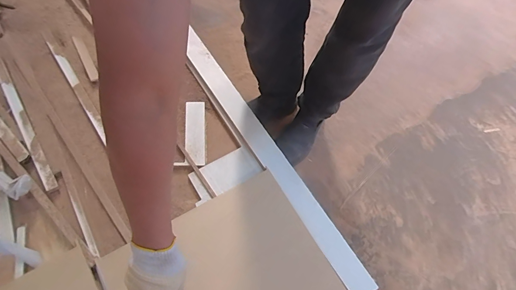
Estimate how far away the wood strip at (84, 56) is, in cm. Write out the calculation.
Opposite edges: (76, 37), (96, 82)
True size ~ 14.5 cm
Size in the image = sqrt((96 - 76)**2 + (82 - 37)**2) = 49 px
Focal length ~ 300 px
Depth = focal length * true size / size in the image = 300 * 14.5 / 49 = 88.8 cm
